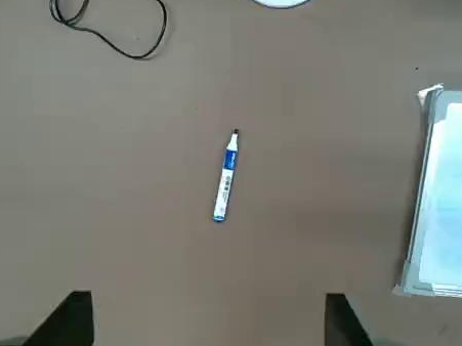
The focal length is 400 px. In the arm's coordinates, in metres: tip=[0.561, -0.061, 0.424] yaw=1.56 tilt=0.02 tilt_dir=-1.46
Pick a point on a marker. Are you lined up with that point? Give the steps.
Marker: pixel (226, 176)
Spot straight below the gripper: (237, 167)
Gap right in the picture ≈ -0.015 m
Gap up in the picture ≈ -0.011 m
Picture right, in the arm's axes = (cos(yaw), sin(yaw)) = (cos(1.56), sin(1.56)) = (0.011, 1.000)
Picture up, in the arm's axes = (-sin(yaw), cos(yaw)) = (-1.000, 0.011)
Move = gap right · picture right + gap up · picture up = -0.015 · (0.011, 1.000) + (-0.011) · (-1.000, 0.011) = (0.011, -0.015) m
Goal = tip + move = (0.561, -0.061) + (0.011, -0.015) = (0.572, -0.076) m
Distance to move = √(0.011² + (-0.015)²) = 0.019 m
Lined up (within 0.02 m)? 0.019 < 0.02, so yes
